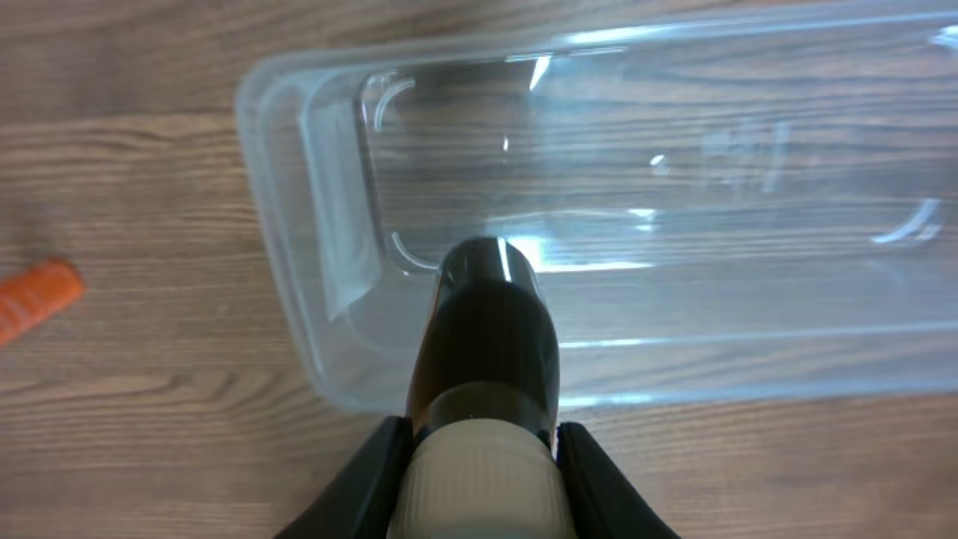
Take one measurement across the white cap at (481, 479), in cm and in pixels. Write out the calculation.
Physical span: about 2.5 cm
Edges: (403, 479), (560, 479)
Span in pixels = 560 - 403 = 157 px
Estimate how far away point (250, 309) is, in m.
0.29
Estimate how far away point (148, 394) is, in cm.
32.2
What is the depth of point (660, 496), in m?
0.35
